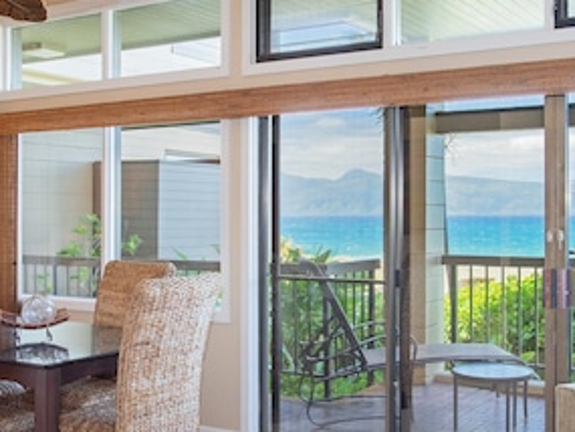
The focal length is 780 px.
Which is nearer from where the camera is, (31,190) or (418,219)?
(418,219)

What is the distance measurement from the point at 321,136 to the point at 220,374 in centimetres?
159

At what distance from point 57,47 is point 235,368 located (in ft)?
8.95

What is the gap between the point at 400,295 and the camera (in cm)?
430

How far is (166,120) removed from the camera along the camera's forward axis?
5.05m

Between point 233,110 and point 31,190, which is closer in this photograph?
point 233,110

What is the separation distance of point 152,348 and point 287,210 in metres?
1.72

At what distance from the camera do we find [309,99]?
445cm

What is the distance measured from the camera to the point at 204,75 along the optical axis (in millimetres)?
4927

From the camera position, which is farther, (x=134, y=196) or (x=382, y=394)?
(x=134, y=196)

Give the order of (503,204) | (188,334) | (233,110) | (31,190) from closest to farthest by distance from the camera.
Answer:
1. (188,334)
2. (503,204)
3. (233,110)
4. (31,190)

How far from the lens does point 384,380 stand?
14.3ft

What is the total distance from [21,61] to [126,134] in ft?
3.86

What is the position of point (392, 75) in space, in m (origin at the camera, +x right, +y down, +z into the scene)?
(0.57, -0.76, 4.20)

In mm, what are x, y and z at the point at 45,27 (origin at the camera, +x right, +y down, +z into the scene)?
(-1747, -1371, 5925)

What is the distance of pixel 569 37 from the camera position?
12.2 ft

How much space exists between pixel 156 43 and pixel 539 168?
8.81ft

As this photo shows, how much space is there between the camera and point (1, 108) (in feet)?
19.7

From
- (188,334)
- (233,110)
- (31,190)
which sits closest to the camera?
(188,334)

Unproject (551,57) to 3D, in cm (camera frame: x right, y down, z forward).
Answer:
(130, -78, 374)

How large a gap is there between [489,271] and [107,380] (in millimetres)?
2114

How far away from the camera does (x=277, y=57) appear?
4.67 m

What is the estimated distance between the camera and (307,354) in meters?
4.72
